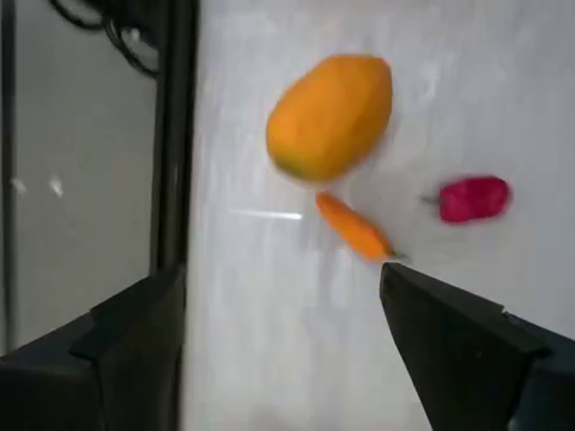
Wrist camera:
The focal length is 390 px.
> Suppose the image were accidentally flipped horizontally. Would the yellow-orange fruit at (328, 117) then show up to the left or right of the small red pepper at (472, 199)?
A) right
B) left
A) right
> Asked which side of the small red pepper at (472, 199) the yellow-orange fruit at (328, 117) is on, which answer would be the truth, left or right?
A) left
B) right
A) left
